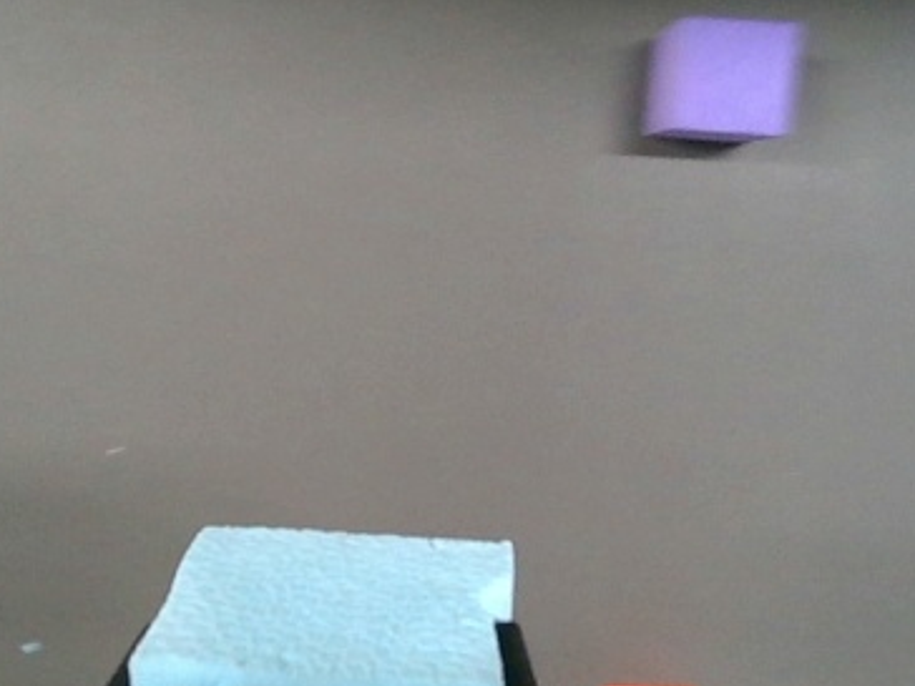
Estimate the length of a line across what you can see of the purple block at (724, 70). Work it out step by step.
Physical span ≈ 6.4 cm
Edges: (718, 142), (729, 22)
Span in the image = √((729 − 718)² + (142 − 22)²) = 121 px
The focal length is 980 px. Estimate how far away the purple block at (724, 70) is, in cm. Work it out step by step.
Distance from the camera = focal length × physical span / span in the image = 980 × 6.4 / 121 = 51.8 cm
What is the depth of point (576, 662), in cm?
63.4
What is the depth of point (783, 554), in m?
0.619
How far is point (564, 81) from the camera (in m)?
0.584
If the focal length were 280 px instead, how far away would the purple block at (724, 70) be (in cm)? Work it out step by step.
Distance from the camera = focal length × physical span / span in the image = 280 × 6.4 / 121 = 14.8 cm
